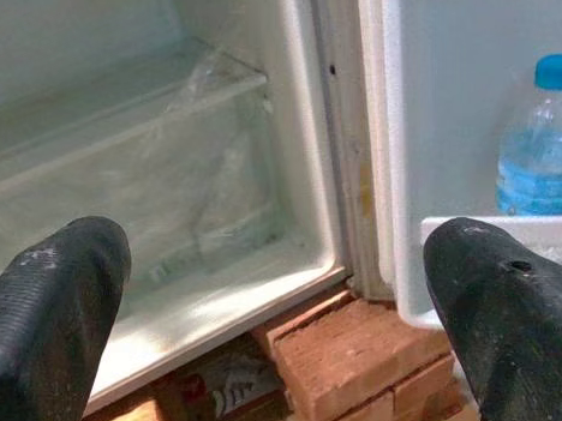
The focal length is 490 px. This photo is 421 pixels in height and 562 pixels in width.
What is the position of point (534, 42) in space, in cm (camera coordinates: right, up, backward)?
(17.5, 11.6, -34.7)

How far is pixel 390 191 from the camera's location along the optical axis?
1.227 ft

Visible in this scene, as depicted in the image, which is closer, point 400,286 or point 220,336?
point 400,286

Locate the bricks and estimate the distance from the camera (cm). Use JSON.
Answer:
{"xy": [358, 370], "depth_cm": 53.5}

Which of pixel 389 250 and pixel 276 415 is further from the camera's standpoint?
pixel 276 415

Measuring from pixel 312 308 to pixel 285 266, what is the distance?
0.062 meters

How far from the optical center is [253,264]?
61.4 centimetres

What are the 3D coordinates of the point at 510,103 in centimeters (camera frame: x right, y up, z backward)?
(17.1, 8.0, -37.3)

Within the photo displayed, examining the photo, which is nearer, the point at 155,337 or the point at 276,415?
the point at 155,337

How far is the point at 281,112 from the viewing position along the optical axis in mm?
527

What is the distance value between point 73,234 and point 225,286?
52.1cm

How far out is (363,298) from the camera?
0.568 m

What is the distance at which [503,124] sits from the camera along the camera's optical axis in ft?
1.259

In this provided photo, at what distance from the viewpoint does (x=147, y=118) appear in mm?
492

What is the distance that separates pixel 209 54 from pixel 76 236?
1.901 ft

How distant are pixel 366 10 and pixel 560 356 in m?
0.346

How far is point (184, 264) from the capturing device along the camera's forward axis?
59.7cm

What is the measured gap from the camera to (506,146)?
0.385 metres
